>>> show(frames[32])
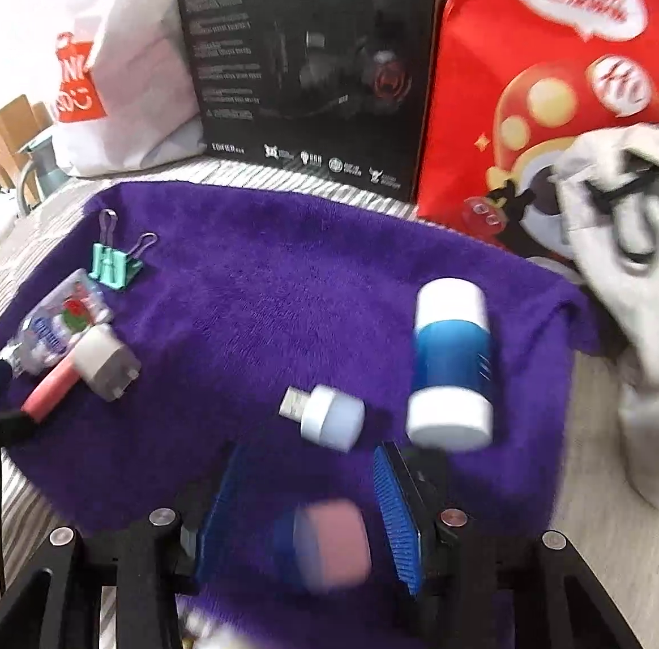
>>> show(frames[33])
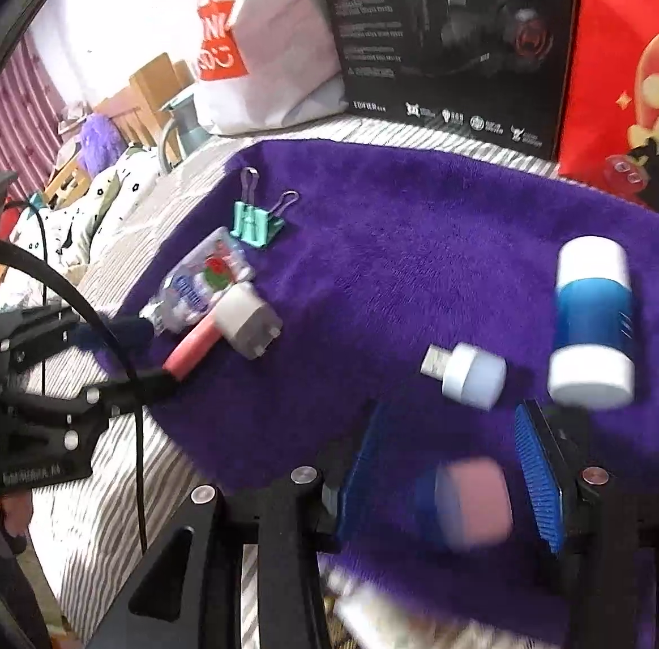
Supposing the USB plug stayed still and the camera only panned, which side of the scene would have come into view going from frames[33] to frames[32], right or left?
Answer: Right.
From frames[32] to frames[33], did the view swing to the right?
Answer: No.
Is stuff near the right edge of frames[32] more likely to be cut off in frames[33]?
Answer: Yes.
